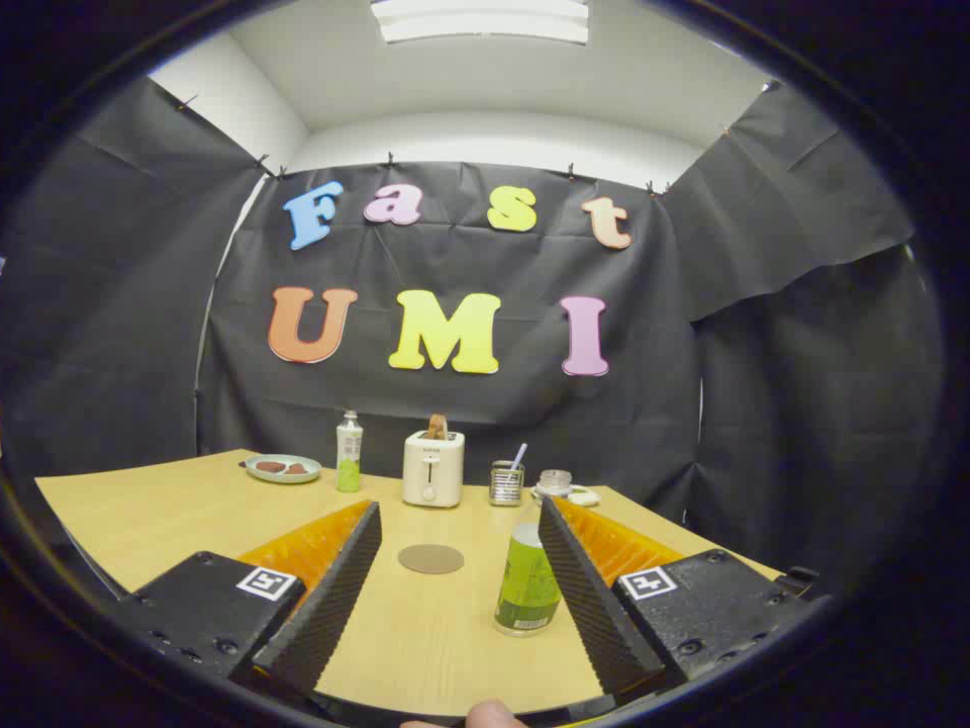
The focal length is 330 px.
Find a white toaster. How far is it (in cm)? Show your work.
Position in the image: (433, 470)
Endpoints: (403, 467), (462, 470)
Apparent size = √((462 - 403)² + (470 - 467)²) = 59 px
Real size ≈ 11.8 cm
Distance from the camera = focal length · real size / apparent size = 330 · 11.8 / 59 = 66.0 cm
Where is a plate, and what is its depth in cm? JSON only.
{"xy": [281, 467], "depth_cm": 68.3}
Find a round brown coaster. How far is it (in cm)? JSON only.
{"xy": [430, 559], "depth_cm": 37.8}
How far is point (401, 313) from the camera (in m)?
1.004
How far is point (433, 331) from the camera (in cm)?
99.3
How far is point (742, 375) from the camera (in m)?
0.699
